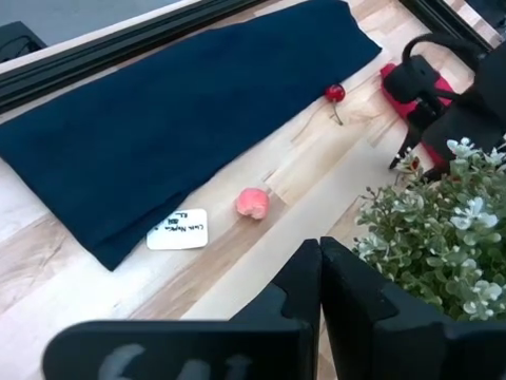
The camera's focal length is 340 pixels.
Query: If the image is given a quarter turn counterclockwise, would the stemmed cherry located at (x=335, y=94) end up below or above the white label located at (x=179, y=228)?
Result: above
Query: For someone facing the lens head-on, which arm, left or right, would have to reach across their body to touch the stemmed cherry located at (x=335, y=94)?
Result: right
